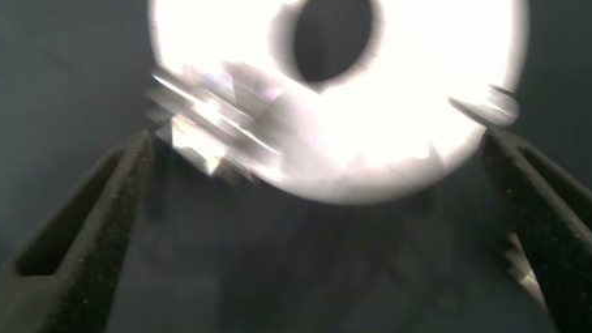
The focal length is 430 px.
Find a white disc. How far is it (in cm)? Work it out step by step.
Location: (373, 136)
Edge pixels: (161, 65), (520, 65)
Span in the image = 520 - 161 = 359 px
True span ~ 15.7 cm
Depth = focal length * true span / span in the image = 430 * 15.7 / 359 = 18.8 cm
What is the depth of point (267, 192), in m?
0.20
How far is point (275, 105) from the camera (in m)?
0.18
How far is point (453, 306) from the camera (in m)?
0.22
